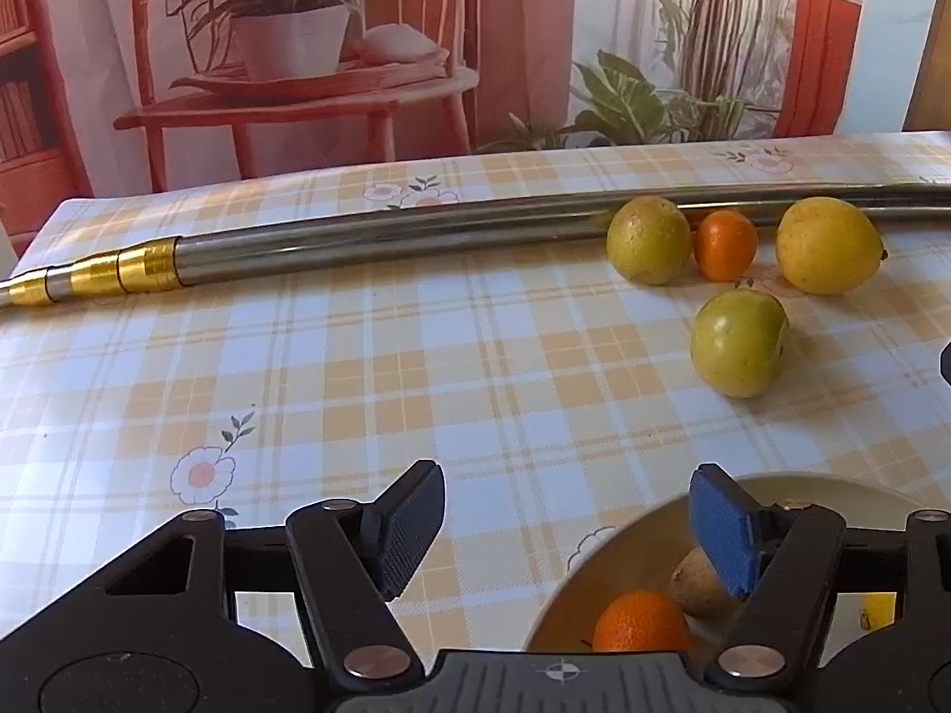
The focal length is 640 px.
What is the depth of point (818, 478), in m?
0.239
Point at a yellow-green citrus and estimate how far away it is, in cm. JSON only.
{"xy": [647, 240], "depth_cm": 36.0}
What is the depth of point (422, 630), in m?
0.216
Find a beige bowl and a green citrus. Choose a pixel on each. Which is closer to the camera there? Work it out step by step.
Beige bowl: at (825, 485), depth ≈ 23.9 cm
Green citrus: at (740, 341), depth ≈ 29.2 cm
Comparison: 23.9 < 29.2
Closer to the camera: beige bowl
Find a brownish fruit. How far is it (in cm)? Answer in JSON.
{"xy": [698, 583], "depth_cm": 21.2}
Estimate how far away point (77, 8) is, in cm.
61.6
